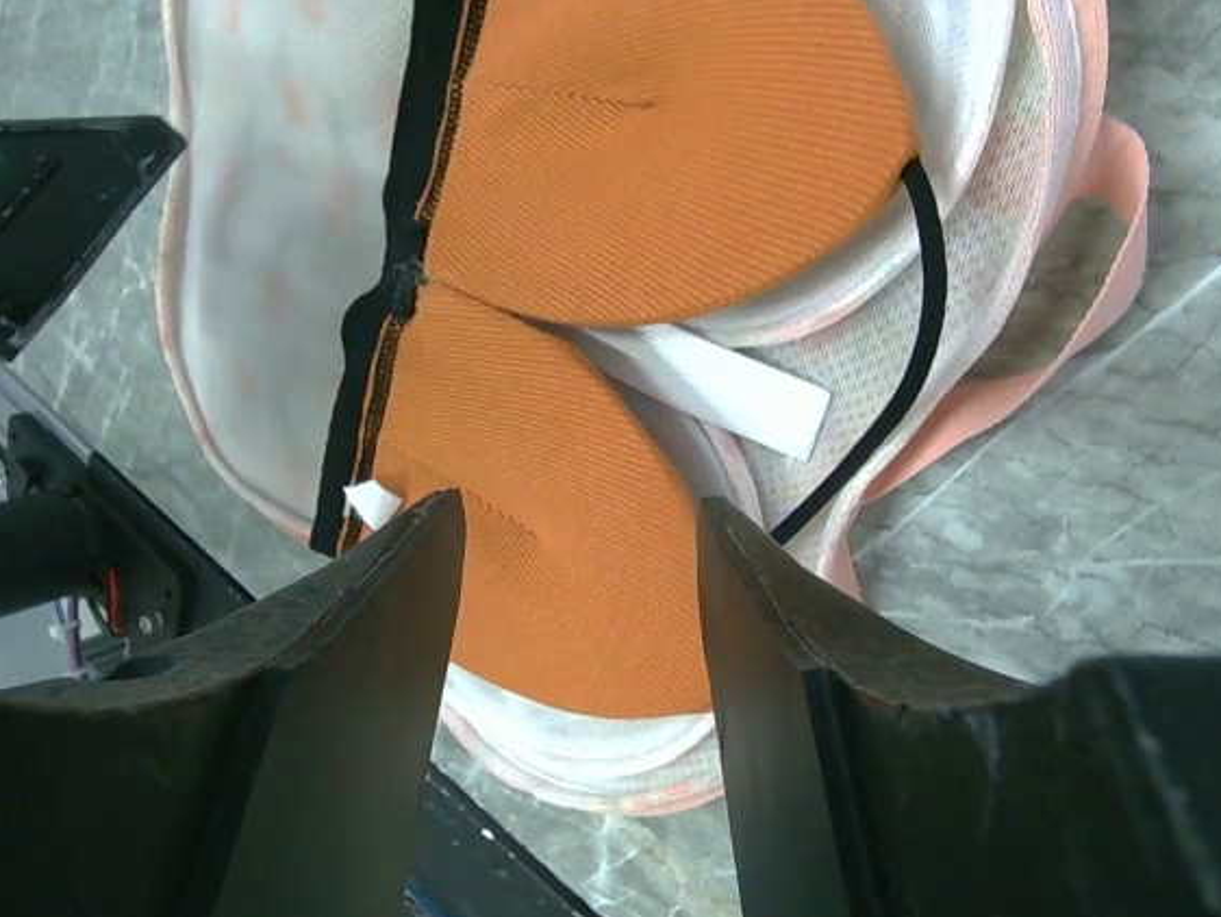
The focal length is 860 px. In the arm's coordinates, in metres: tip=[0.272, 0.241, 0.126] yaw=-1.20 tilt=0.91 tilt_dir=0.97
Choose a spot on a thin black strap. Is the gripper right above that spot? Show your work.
Thin black strap: pixel (915, 177)
Where the gripper would land: (803, 426)
Error right in the picture ≈ 0.032 m
Error up in the picture ≈ 0.060 m
Picture right, in the arm's axes = (cos(yaw), sin(yaw)) = (cos(-1.20), sin(-1.20)) = (0.362, -0.932)
Picture up, in the arm's axes = (-sin(yaw), cos(yaw)) = (0.932, 0.362)
Move = error right × picture right + error up × picture up = 0.032 × (0.362, -0.932) + 0.060 × (0.932, 0.362) = (0.068, -0.008) m
New position = tip + move = (0.272, 0.241) + (0.068, -0.008) = (0.340, 0.233) m
Length of the move = √(0.068² + (-0.008)²) = 0.068 m
Lined up (within 0.02 m)? 0.068 ≥ 0.02, so no
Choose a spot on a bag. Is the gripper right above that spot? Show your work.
Bag: pixel (272, 224)
Where the gripper would land: (803, 426)
Error right in the picture ≈ -0.246 m
Error up in the picture ≈ 0.059 m
Picture right, in the arm's axes = (cos(yaw), sin(yaw)) = (cos(-1.20), sin(-1.20)) = (0.362, -0.932)
Picture up, in the arm's axes = (-sin(yaw), cos(yaw)) = (0.932, 0.362)
Move = error right × picture right + error up × picture up = -0.246 × (0.362, -0.932) + 0.059 × (0.932, 0.362) = (-0.034, 0.251) m
New position = tip + move = (0.272, 0.241) + (-0.034, 0.251) = (0.238, 0.492) m
Length of the move = √((-0.034)² + 0.251²) = 0.253 m
Lined up (within 0.02 m)? 0.253 ≥ 0.02, so no
